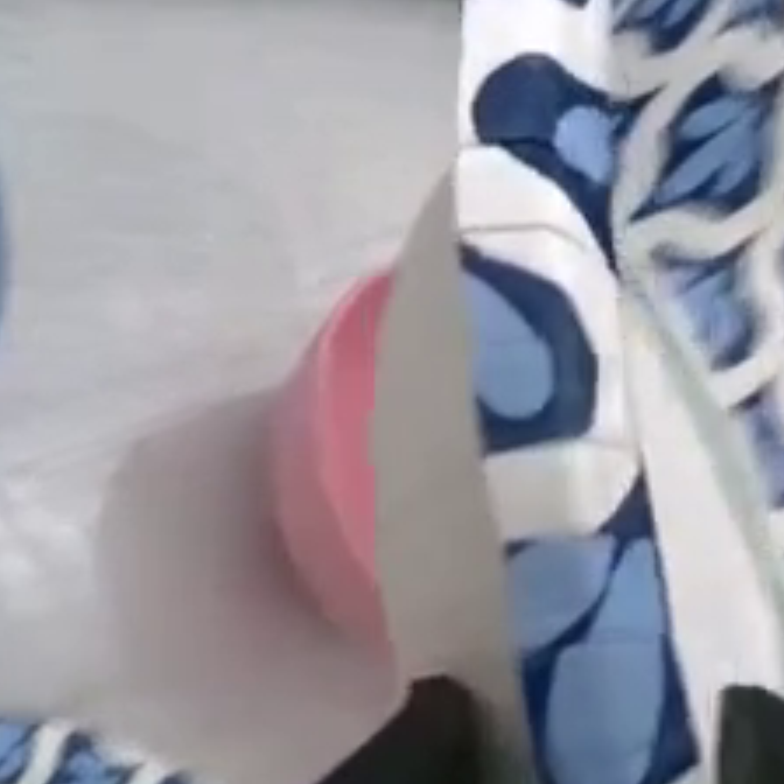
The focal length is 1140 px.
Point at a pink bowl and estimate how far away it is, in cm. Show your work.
Location: (320, 432)
Endpoints: (325, 616), (331, 312)
Apparent size = sqrt((331 - 325)^2 + (616 - 312)^2) = 304 px
Physical size ≈ 10.1 cm
Depth = focal length * physical size / apparent size = 1140 * 10.1 / 304 = 37.9 cm
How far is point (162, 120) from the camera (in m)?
0.446
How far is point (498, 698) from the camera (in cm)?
10.3
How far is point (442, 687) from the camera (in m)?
0.107
